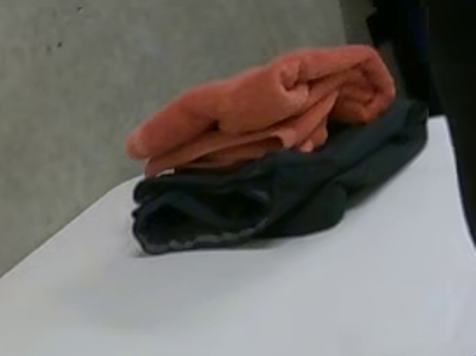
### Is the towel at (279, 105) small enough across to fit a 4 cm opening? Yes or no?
no

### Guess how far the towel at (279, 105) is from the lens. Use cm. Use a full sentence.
Along the camera's viewing axis, the towel at (279, 105) is 53.6 cm out.

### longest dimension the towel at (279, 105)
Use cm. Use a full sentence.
Along its longest axis, the towel at (279, 105) measures 23.8 cm.

